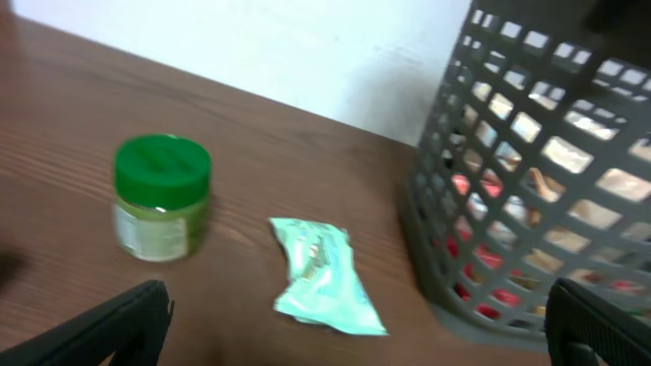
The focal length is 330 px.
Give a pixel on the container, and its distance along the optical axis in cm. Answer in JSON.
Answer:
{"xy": [529, 173], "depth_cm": 20.7}

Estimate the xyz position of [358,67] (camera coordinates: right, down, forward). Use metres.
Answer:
(0.051, -0.197, 0.561)

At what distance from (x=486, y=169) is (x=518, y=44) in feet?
0.290

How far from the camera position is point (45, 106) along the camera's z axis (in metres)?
0.381

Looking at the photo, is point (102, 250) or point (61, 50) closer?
point (102, 250)

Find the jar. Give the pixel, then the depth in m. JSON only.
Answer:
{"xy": [161, 198], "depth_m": 0.224}

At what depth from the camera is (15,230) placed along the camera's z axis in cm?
24.9

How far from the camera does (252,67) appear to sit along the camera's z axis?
0.573 m

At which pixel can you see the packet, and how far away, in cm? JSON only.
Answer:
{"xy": [326, 280], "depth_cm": 24.4}

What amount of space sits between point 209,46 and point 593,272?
0.587m

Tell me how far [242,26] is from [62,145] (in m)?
0.325

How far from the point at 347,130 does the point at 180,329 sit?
1.428 ft

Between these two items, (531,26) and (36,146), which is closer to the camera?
(531,26)

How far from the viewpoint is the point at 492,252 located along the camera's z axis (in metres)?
0.235

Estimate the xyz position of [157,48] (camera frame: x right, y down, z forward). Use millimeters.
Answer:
(-296, -234, 566)

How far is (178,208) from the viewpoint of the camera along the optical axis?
0.235 metres

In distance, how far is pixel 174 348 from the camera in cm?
21.7

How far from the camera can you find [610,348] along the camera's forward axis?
2.39 inches

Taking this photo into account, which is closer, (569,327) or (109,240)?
(569,327)

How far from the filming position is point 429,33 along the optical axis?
20.61 inches
